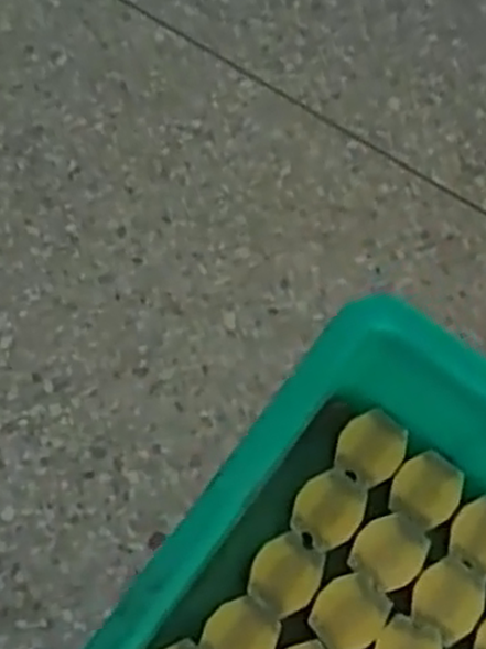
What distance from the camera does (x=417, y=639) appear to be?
0.311m

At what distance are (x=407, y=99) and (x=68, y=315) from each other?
2.145ft

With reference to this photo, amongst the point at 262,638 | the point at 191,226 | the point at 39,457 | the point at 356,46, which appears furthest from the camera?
the point at 356,46

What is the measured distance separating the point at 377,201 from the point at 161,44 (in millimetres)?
461

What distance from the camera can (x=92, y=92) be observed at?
1363 millimetres

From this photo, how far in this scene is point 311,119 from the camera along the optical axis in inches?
52.34

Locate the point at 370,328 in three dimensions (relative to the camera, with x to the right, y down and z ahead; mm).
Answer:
(45, 2, 294)

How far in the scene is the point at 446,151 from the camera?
4.366 ft

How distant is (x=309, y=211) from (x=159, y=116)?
30.1cm

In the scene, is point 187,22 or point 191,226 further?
point 187,22

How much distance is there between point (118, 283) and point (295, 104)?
435 millimetres

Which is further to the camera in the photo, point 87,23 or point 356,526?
point 87,23

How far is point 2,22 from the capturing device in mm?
1377

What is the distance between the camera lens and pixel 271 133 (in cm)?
130.3

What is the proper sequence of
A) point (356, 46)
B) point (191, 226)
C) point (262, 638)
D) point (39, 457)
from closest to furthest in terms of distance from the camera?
point (262, 638) → point (39, 457) → point (191, 226) → point (356, 46)

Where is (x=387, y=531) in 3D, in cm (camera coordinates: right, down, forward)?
(5.6, 8.2, 32.3)

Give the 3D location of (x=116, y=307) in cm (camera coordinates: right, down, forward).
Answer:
(-18.8, -2.5, 118.0)

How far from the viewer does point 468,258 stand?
1.279 metres

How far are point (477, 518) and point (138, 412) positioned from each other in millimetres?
816

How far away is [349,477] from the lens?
0.327 m

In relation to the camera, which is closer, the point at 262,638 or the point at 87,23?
the point at 262,638

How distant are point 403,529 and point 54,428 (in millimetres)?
838

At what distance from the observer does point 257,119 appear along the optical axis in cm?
131.0
